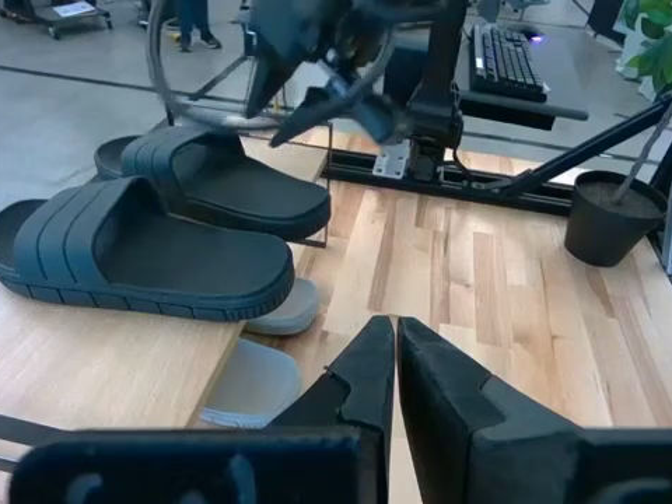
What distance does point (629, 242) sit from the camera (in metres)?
0.589

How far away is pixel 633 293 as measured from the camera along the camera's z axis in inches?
23.12

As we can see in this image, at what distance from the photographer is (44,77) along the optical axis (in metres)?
3.099

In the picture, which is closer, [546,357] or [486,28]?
[546,357]

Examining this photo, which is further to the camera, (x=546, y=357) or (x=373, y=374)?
(x=546, y=357)

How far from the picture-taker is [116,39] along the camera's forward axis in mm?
3781

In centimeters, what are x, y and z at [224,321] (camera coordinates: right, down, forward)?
(-7.6, 4.8, 31.6)

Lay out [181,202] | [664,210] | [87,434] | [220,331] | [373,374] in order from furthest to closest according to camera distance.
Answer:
1. [664,210]
2. [181,202]
3. [220,331]
4. [373,374]
5. [87,434]

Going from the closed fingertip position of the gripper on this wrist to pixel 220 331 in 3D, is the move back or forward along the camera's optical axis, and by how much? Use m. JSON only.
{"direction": "forward", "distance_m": 0.206}

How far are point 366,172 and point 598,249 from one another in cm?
36.9

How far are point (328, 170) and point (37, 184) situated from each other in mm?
1967

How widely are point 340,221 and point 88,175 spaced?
1997mm

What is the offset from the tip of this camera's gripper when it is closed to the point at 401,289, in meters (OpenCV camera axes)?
(0.068, 0.027, 0.461)

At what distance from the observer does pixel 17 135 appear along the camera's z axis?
248.4cm

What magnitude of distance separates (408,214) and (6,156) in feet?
7.959

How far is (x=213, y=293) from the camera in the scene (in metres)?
0.305

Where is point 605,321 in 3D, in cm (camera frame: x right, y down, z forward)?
(33.4, 8.6, 54.5)

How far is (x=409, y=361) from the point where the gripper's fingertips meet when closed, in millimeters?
23

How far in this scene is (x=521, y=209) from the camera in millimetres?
729

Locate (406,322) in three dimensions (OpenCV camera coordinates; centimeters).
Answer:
(1.6, 1.6, 10.0)

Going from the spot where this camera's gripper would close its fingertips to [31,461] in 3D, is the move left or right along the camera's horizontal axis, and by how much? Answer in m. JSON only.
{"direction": "left", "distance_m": 0.038}

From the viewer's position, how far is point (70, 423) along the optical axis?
0.847ft

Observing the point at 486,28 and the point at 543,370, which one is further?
the point at 486,28

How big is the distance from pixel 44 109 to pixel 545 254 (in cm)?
303.6

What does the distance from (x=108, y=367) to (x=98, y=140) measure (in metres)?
2.568

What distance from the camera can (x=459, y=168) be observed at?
2.500 ft

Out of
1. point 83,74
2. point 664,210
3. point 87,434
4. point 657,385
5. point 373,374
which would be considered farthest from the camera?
point 83,74
